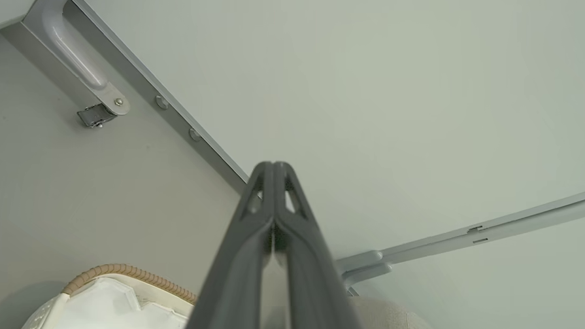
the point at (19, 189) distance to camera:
0.424 meters
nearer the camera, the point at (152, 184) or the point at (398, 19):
The point at (398, 19)
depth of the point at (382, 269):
0.960 meters
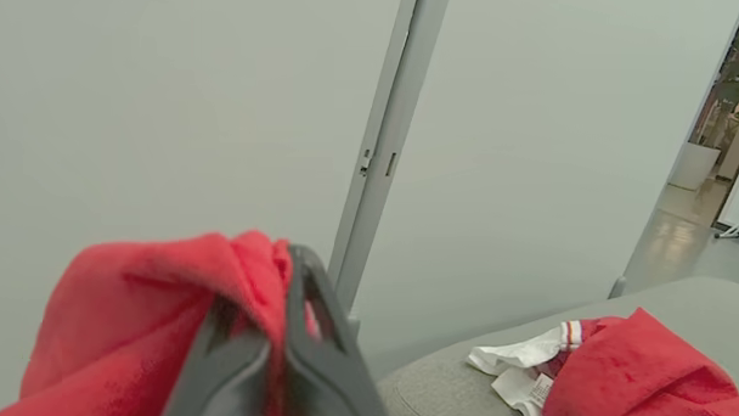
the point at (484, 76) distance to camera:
0.928 meters
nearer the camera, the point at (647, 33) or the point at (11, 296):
The point at (11, 296)
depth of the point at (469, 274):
1.132 meters
